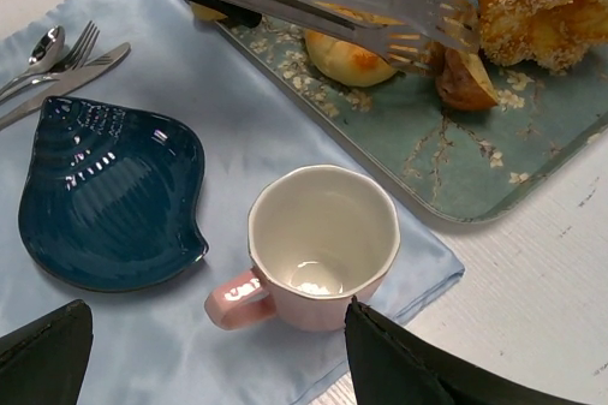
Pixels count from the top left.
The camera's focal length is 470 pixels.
Input: Would it be wrong to say the part of the floral tray near [528, 132] is in the right half of the picture?
Output: no
Input: Hit the floral tray near [528, 132] from its right side, as seen in the image: would it move toward the picture's middle?
Output: yes
